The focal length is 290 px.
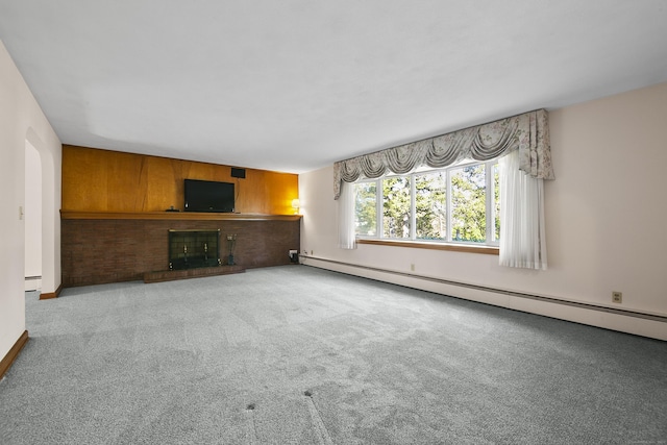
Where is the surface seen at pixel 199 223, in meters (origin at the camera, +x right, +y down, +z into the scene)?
(-2.97, 0.02, 6.41)

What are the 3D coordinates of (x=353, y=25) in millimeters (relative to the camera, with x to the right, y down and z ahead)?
(141, -1364, 2006)

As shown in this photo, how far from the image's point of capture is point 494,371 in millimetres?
2197

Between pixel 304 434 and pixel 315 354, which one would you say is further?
pixel 315 354

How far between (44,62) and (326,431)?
3.61 metres

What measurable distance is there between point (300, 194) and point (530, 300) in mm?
5721

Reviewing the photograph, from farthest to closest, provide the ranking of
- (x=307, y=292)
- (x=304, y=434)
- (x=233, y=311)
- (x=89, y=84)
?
1. (x=307, y=292)
2. (x=233, y=311)
3. (x=89, y=84)
4. (x=304, y=434)

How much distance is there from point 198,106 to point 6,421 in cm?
308

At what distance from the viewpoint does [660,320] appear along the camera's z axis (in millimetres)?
2805

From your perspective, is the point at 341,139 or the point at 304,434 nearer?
the point at 304,434

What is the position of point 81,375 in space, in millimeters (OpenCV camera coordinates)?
(-1855, 1129, 2135)

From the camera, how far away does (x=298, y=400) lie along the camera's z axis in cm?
182

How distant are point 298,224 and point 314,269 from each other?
155 cm

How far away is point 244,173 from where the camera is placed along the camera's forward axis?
7.04 meters

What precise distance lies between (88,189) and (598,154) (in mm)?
7619

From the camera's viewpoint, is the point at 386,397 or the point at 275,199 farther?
the point at 275,199

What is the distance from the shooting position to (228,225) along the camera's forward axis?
22.4ft

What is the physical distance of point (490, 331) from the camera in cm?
299

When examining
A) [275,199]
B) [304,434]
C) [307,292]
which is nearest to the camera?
[304,434]

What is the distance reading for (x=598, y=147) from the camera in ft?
10.4

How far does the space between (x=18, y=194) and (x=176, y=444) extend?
2.85m

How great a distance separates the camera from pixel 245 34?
6.89ft

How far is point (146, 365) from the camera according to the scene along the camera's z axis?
7.50ft
